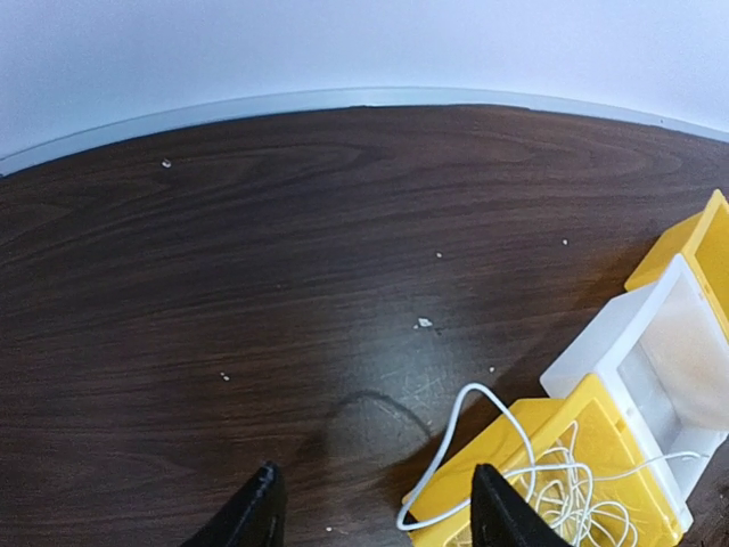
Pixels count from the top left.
In image terms, the vertical direction the white plastic bin located at (656, 347) must move to reach the yellow plastic bin located at (606, 447) is down.
The gripper backs away from the yellow plastic bin located at (606, 447) by moving to the left.
The gripper backs away from the white plastic bin located at (656, 347) by moving to the left.
